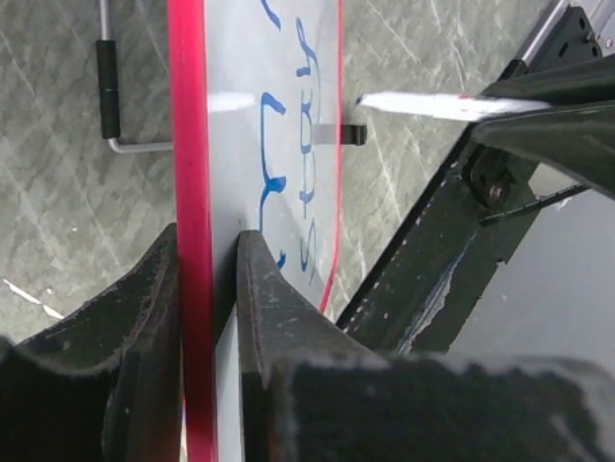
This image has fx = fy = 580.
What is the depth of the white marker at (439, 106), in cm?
22.1
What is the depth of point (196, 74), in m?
0.112
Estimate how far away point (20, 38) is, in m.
0.293
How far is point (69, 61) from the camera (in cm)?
30.7
